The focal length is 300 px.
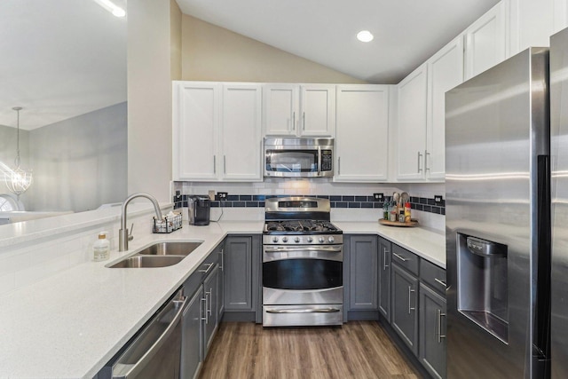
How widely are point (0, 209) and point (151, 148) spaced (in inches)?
48.3

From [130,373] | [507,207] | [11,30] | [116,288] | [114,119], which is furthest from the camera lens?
[114,119]

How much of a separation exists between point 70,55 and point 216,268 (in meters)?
2.58

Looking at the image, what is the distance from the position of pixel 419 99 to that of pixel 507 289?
184 cm

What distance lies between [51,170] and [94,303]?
2.57 m

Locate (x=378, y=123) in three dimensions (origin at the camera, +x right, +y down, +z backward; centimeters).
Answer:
(99, -69, -317)

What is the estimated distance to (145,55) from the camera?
9.81 ft

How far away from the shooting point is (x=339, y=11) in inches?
95.6

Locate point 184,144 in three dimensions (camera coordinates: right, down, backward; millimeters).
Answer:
(-1013, -459, -3078)

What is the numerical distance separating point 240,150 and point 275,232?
95 centimetres

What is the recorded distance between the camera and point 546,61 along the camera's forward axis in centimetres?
101

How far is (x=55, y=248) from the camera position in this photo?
1.52m

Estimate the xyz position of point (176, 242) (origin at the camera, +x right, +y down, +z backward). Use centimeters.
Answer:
(-82, 41, -231)

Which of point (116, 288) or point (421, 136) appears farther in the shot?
point (421, 136)

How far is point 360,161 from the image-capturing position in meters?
3.18

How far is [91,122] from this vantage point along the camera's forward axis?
328 centimetres

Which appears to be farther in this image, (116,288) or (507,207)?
(116,288)

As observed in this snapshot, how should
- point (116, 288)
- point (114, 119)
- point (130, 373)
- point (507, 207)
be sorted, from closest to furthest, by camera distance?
point (130, 373) → point (507, 207) → point (116, 288) → point (114, 119)

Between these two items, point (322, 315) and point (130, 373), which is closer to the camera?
point (130, 373)

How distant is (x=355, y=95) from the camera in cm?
316

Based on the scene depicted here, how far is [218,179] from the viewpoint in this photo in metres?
3.12

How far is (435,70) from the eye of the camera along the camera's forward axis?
2.31 m

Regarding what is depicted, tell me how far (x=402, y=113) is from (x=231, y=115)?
1705 millimetres
